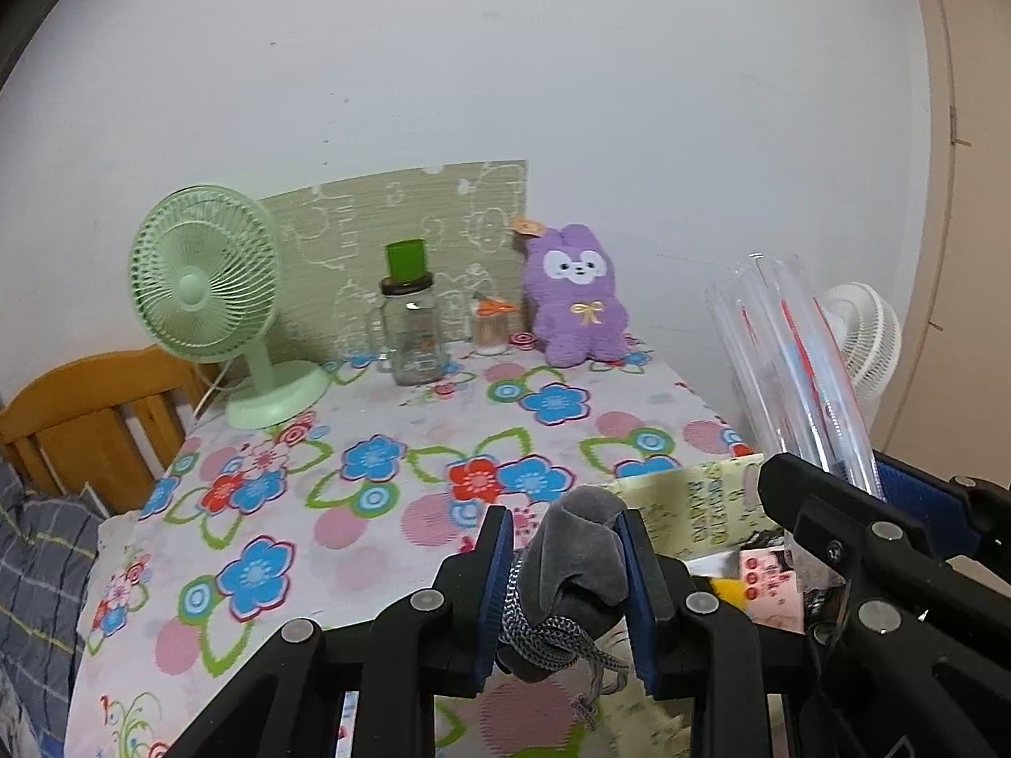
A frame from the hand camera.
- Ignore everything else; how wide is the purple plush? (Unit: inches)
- Best guess: 4.7 in.
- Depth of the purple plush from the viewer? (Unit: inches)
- Roughly 23.3 in.
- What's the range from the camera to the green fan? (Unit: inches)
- 13.0 in from the camera.
